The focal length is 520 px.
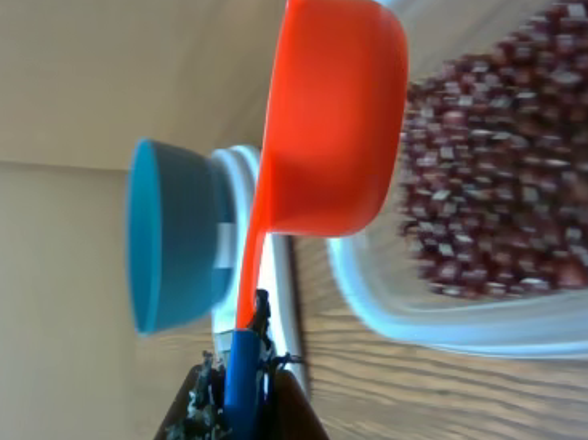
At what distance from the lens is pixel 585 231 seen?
0.155m

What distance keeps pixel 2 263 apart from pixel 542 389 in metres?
1.097

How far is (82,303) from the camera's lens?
112.0 cm

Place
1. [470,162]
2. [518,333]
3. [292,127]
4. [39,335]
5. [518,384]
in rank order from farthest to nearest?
[39,335]
[518,384]
[470,162]
[518,333]
[292,127]

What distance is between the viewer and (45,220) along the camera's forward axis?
43.24 inches

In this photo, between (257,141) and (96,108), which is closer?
(257,141)

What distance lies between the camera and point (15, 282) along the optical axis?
1.056 metres

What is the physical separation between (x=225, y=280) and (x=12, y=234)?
0.848m

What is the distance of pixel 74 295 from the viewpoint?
111.4 centimetres

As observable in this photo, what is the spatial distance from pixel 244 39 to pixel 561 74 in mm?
399

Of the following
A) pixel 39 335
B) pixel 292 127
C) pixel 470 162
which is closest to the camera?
pixel 292 127

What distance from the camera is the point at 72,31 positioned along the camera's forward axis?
2.058 feet

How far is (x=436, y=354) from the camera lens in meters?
0.261

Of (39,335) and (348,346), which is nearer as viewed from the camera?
(348,346)

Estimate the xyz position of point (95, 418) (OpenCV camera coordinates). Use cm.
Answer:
(-42.7, 42.6, 110.0)

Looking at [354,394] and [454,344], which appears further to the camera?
[354,394]

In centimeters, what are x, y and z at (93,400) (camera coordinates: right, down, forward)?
(-43.3, 39.0, 110.4)

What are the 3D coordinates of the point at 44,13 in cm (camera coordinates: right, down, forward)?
(-29.7, -24.6, 59.0)

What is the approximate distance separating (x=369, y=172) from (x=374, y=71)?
0.067ft

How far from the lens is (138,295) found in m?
0.485

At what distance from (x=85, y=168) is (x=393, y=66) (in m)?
1.160

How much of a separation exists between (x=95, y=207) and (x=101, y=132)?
0.869 ft

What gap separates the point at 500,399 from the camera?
22.5 centimetres
